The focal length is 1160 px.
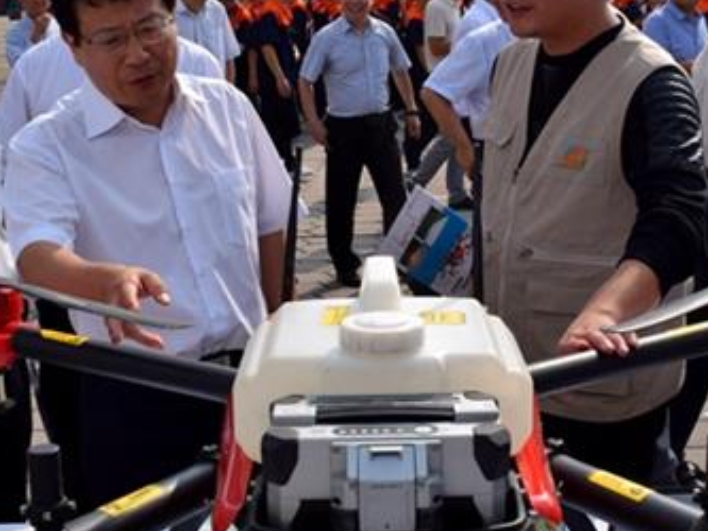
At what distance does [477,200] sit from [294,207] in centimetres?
39

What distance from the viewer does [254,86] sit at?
10652mm

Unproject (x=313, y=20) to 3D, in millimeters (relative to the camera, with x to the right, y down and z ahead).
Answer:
(-542, -3305, 15456)

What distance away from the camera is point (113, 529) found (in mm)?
1152

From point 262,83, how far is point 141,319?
9719 mm

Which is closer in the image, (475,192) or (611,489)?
(611,489)

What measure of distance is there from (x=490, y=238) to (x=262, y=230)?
47 centimetres

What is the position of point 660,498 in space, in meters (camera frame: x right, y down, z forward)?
(0.29, 0.22, 1.09)

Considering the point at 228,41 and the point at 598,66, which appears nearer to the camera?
the point at 598,66

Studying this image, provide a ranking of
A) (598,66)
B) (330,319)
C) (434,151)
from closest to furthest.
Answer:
1. (330,319)
2. (598,66)
3. (434,151)

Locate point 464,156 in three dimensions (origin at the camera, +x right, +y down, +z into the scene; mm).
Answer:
(521, -516, 5418)

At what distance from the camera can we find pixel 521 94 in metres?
2.25

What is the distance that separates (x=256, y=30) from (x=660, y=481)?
9.50 metres

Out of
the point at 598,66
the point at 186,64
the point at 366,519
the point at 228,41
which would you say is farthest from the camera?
the point at 228,41

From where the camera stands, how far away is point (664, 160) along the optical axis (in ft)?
6.38

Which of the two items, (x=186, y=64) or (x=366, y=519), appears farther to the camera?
(x=186, y=64)

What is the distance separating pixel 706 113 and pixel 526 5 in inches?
90.4

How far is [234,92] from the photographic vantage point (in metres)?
2.38

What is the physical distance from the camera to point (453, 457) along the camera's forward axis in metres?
0.85

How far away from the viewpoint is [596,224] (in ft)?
6.86

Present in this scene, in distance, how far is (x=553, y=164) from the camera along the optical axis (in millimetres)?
2111

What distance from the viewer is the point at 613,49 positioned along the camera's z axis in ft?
6.84

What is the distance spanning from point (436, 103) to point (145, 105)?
3332 millimetres
